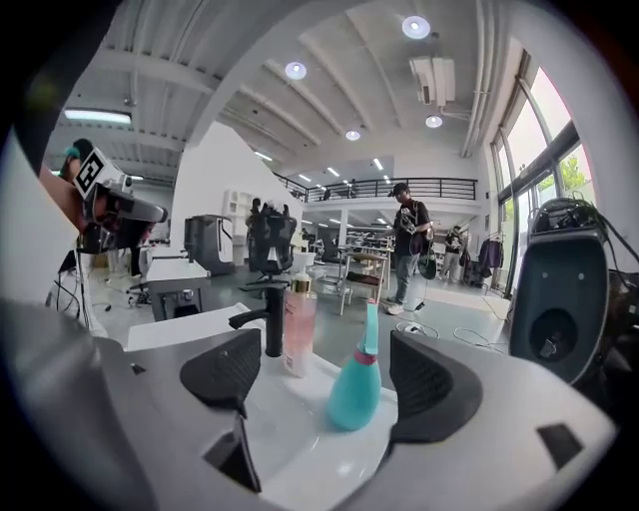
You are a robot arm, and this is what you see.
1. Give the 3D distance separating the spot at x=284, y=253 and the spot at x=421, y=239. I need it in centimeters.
About 175.1 cm apart.
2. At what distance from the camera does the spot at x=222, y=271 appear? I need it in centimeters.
I'd estimate 258.1 cm.
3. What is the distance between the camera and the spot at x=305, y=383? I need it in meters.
Approximately 0.267 m.
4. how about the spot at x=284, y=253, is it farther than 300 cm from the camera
no
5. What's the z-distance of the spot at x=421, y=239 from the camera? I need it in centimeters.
The depth is 168.4 cm.
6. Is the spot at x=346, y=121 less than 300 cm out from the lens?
no
